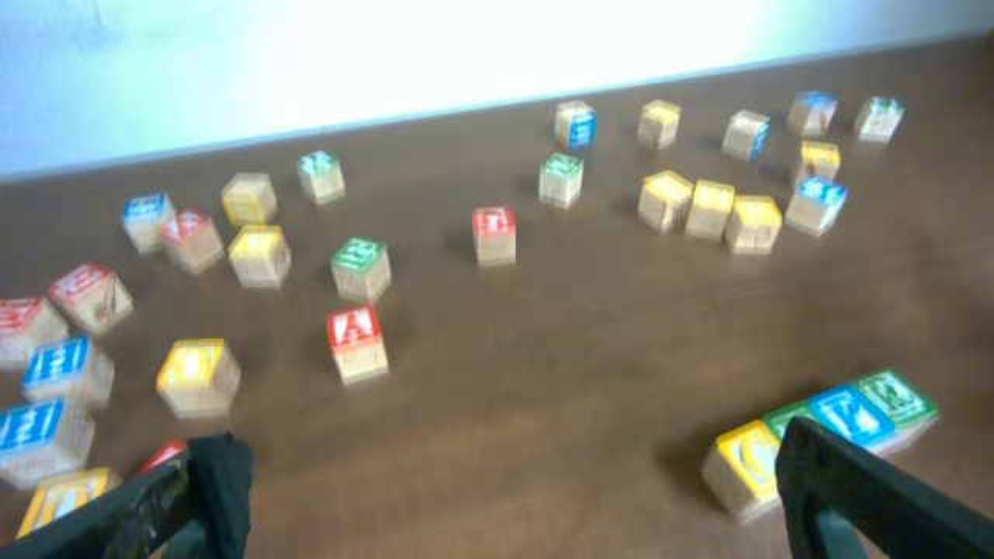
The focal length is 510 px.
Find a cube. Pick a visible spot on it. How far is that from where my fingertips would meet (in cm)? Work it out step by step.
Where the fingertips would meet: pixel (493, 458), depth ≈ 9.5 cm
Cube: pixel (353, 325), depth ≈ 31.4 cm
Forward = object depth - fingertip depth = 31.4 - 9.5 = 21.9 cm
Right of the fingertips ≈ -8.9 cm
Down from the fingertips ≈ -0.6 cm
Straight-line distance = √(forward² + right² + down²) = √(21.9² + (-8.9)² + (-0.6)²) = 23.6 cm
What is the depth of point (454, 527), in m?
0.253
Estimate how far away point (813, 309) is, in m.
0.360
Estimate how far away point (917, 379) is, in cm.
31.4
